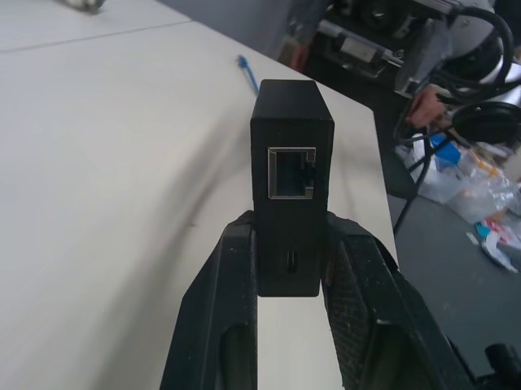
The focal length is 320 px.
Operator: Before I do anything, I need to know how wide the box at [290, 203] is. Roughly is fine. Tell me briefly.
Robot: The box at [290, 203] measures 2 cm across.
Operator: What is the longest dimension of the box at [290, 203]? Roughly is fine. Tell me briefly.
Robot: The true length of the box at [290, 203], not its pixel size, is 7 cm.
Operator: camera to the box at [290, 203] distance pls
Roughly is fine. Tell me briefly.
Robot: The z-distance from the camera to the box at [290, 203] is 8 cm.
